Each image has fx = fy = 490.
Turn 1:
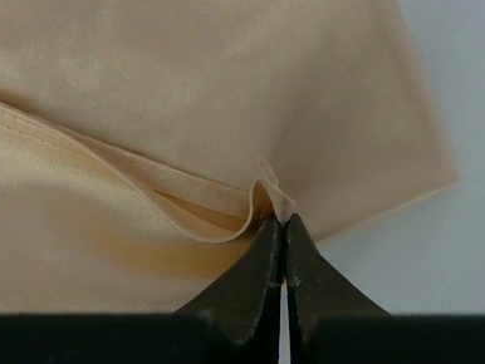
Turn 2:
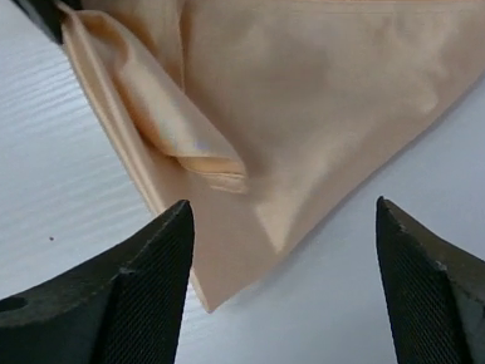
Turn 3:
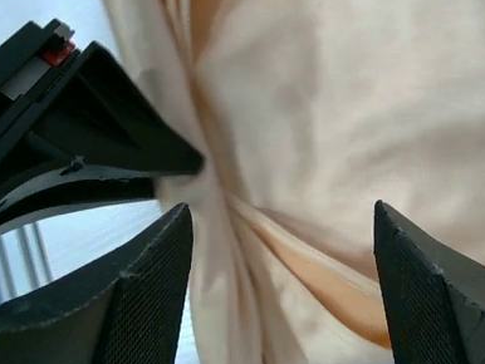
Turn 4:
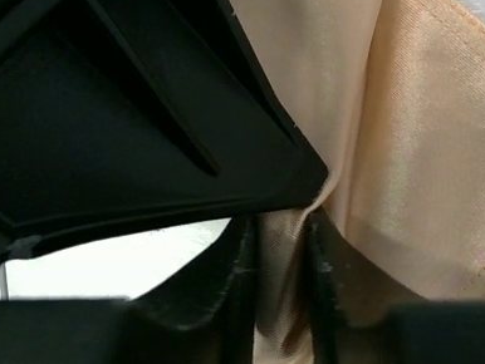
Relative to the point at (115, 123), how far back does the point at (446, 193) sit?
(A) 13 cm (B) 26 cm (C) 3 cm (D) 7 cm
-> (C)
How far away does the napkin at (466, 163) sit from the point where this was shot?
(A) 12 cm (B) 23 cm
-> (A)
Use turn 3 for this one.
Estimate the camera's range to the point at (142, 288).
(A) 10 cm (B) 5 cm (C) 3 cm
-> (A)
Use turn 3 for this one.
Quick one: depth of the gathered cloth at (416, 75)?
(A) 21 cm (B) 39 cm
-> (A)
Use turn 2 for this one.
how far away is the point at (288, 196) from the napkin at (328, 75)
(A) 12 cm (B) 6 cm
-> (B)
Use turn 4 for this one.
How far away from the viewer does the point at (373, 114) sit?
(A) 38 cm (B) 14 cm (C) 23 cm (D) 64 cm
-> (B)
